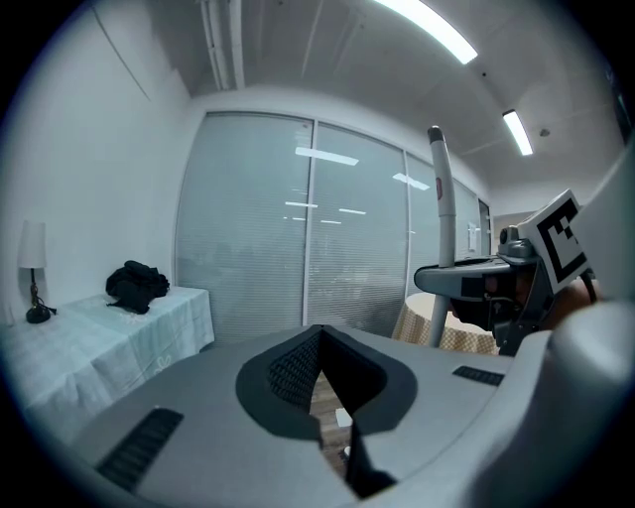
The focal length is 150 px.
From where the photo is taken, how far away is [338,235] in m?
1.24

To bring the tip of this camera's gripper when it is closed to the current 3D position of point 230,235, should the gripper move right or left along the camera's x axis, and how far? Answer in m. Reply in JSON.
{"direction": "left", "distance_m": 0.657}

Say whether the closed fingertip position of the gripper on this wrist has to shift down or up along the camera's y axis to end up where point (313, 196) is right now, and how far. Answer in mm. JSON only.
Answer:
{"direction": "up", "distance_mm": 505}

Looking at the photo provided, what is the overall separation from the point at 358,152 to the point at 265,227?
44.75 inches

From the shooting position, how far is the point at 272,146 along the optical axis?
1066mm

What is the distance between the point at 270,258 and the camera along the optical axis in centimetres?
109.9

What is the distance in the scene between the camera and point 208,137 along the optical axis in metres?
0.91

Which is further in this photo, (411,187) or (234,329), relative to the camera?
(411,187)

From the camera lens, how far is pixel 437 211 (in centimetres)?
160.8

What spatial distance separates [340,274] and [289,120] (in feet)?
4.82

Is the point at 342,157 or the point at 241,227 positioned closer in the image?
the point at 241,227

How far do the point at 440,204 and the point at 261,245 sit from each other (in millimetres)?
1095

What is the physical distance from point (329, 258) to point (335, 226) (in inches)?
10.59

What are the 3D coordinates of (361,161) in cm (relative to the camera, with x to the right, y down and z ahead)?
(41.6, -88.4, 128.7)

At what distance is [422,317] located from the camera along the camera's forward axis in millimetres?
771

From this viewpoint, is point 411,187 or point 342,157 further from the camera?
point 411,187

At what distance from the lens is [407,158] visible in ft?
4.82

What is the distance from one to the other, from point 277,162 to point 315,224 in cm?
60.3

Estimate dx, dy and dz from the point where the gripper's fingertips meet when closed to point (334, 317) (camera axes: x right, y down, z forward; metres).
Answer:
(0.135, 0.521, 1.135)

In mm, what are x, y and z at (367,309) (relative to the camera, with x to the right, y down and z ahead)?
(466, 538, 1336)

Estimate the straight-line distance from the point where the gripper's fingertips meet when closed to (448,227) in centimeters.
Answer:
16.0

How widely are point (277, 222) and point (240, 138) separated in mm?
811

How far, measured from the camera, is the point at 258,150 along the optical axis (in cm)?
103.7

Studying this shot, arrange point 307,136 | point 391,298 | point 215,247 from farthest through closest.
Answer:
point 391,298
point 307,136
point 215,247

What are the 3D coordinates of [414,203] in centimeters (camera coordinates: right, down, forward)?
(107.9, -55.1, 148.1)

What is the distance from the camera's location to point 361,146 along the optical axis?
1288 millimetres

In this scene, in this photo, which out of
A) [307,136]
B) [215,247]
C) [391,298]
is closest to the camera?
[215,247]
